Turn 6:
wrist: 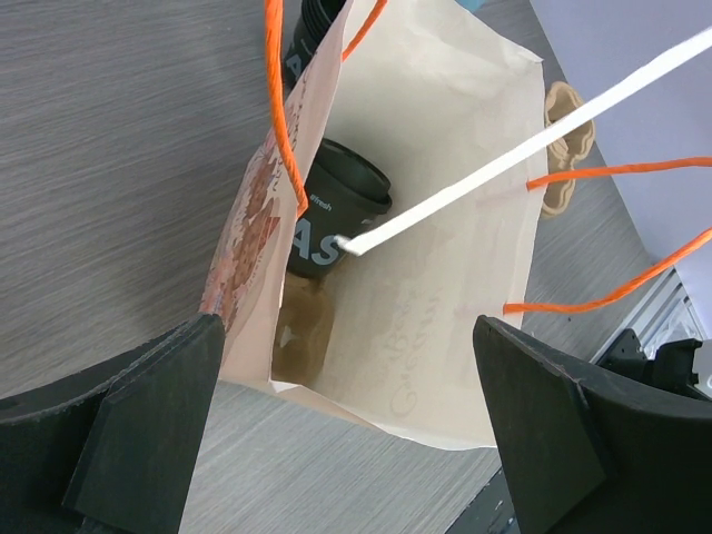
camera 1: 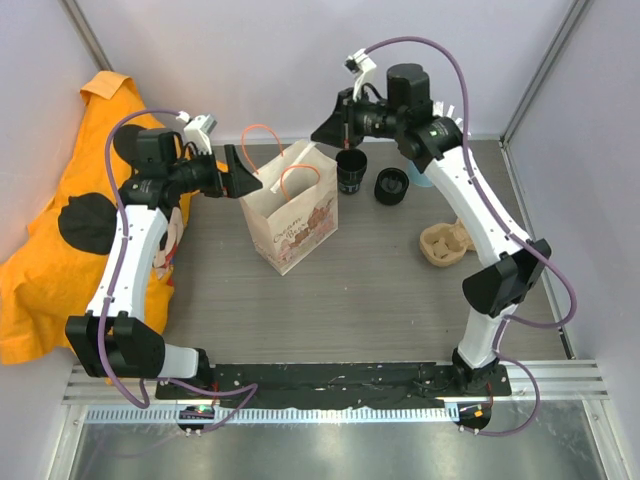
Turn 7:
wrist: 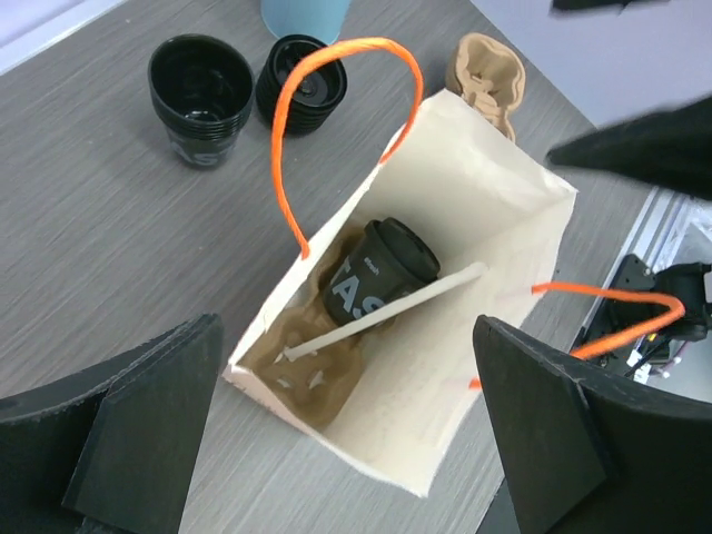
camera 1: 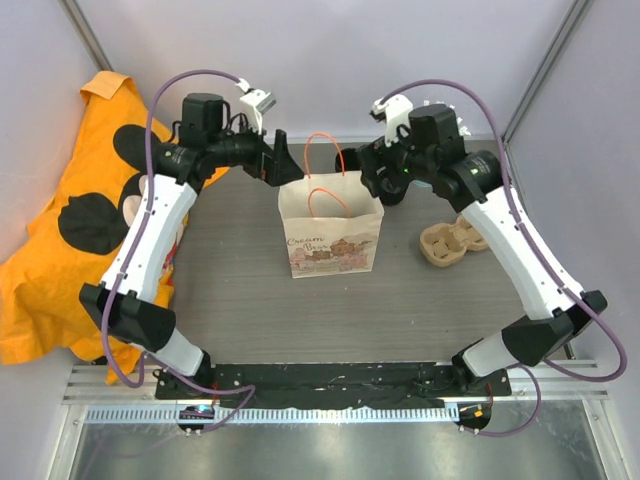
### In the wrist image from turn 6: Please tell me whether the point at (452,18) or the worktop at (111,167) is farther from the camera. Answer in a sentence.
When the point at (452,18) and the worktop at (111,167) are compared by camera distance, the farther is the worktop at (111,167).

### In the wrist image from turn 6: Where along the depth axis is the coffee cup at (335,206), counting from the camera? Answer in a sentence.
The camera is separated from the coffee cup at (335,206) by 334 mm.

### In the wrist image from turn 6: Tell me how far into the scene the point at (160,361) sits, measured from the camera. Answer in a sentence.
The camera is separated from the point at (160,361) by 101 mm.

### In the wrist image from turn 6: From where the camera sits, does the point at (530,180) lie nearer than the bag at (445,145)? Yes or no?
Yes

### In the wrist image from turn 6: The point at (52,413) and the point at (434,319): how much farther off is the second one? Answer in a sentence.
The depth of the point at (434,319) exceeds that of the point at (52,413) by 202 mm.

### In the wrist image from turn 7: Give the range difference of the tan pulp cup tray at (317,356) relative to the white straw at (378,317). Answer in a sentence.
The distance from the camera to the tan pulp cup tray at (317,356) exceeds that to the white straw at (378,317) by 71 mm.

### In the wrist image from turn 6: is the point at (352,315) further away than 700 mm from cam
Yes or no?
No

